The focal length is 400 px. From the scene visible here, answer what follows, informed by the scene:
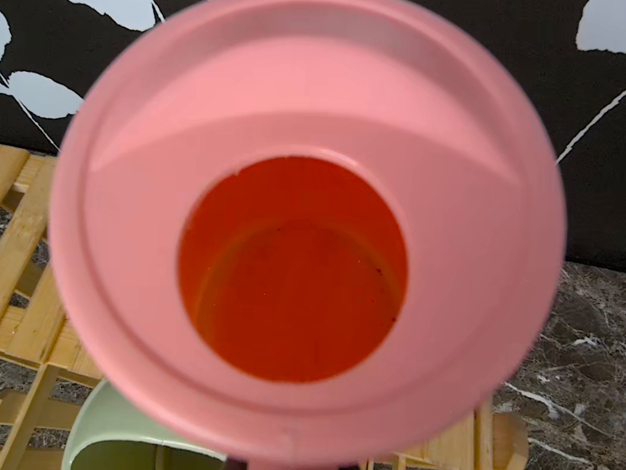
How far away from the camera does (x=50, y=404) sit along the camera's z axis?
319 mm

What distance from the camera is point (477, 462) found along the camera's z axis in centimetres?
16.7

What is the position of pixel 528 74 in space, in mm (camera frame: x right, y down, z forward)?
(169, -118, 327)

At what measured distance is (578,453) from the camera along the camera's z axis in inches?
16.91

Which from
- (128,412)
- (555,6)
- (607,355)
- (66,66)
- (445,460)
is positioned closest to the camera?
(445,460)

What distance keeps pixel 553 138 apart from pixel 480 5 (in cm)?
15.1

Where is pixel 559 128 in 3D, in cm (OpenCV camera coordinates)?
(21.5, -8.7, 36.6)

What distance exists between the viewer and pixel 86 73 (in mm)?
420

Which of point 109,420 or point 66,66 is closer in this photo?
point 109,420

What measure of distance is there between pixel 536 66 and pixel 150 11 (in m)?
0.323

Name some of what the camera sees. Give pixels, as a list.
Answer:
- small pink plastic watering can [307, 214]

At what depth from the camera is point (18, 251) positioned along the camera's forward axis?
196mm

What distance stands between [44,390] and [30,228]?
6.53 inches

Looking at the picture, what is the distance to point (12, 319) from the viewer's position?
7.19 inches

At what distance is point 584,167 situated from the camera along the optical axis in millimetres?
401

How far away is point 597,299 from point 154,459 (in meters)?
0.511

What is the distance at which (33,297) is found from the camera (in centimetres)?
18.5
